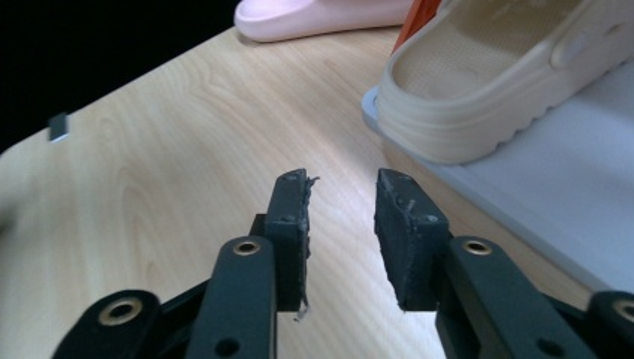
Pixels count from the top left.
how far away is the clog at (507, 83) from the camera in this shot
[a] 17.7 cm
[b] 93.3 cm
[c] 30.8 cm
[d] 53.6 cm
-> a
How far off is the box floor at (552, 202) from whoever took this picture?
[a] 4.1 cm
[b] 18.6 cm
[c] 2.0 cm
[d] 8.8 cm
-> b
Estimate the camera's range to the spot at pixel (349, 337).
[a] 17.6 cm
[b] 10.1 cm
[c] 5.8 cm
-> a
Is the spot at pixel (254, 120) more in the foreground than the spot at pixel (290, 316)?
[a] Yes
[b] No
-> b
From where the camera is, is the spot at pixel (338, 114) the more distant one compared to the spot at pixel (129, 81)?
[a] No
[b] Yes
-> a
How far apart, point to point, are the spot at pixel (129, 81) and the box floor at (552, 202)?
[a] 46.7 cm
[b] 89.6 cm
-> a
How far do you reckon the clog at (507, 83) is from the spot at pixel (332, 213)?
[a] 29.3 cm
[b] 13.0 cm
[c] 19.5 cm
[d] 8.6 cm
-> b
